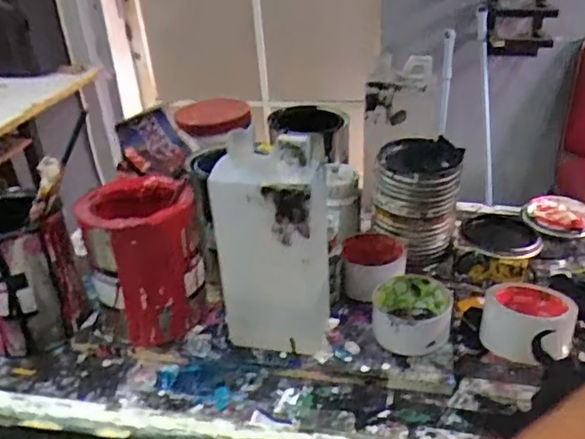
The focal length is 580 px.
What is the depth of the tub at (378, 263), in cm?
68.1
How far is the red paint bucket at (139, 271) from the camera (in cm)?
60.9
